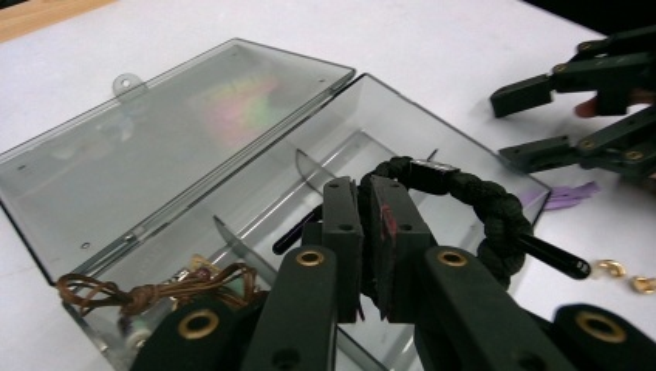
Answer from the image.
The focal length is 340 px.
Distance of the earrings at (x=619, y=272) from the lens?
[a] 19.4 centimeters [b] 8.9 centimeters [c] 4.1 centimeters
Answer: a
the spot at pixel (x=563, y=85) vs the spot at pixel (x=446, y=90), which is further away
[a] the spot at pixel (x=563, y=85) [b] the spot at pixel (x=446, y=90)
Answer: b
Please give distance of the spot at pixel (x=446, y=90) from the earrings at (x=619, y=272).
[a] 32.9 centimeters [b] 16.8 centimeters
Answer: b
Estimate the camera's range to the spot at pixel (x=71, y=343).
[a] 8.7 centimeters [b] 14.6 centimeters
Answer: b
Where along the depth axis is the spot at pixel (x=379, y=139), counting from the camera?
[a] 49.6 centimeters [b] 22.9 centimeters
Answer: b
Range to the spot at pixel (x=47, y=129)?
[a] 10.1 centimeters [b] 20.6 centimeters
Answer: b
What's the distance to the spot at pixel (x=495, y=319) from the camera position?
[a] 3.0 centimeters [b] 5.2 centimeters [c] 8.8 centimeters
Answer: b
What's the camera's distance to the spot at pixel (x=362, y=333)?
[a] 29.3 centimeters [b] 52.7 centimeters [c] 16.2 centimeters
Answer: c
